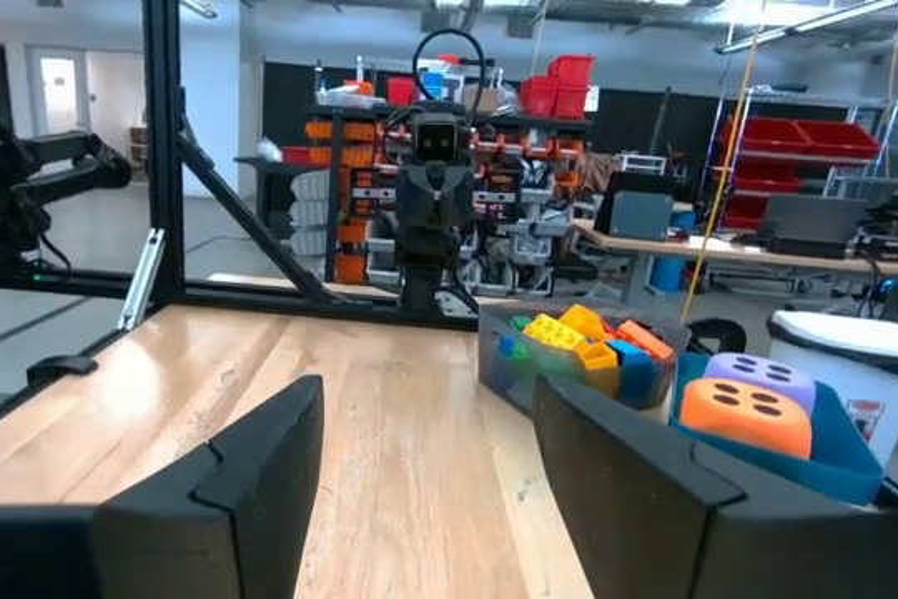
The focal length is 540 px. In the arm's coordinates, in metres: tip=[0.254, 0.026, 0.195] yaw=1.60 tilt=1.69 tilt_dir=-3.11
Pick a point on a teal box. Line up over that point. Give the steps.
Teal box: at (840, 473)
Spot straight below the gripper: below the picture
Offset right in the picture ≈ 0.298 m
Offset up in the picture ≈ 0.209 m
Picture right, in the arm's axes = (cos(yaw), sin(yaw)) = (cos(1.60), sin(1.60)) = (-0.029, 1.000)
Picture up, in the arm's axes = (-sin(yaw), cos(yaw)) = (-1.000, -0.029)
Move = offset right × picture right + offset up × picture up = 0.298 × (-0.029, 1.000) + 0.209 × (-1.000, -0.029) = (-0.218, 0.292) m
New position = tip + move = (0.254, 0.026) + (-0.218, 0.292) = (0.036, 0.318) m
Distance to move = √((-0.218)² + 0.292²) = 0.364 m
Lined up before moving (within 0.02 m)? 0.364 ≥ 0.02, so no
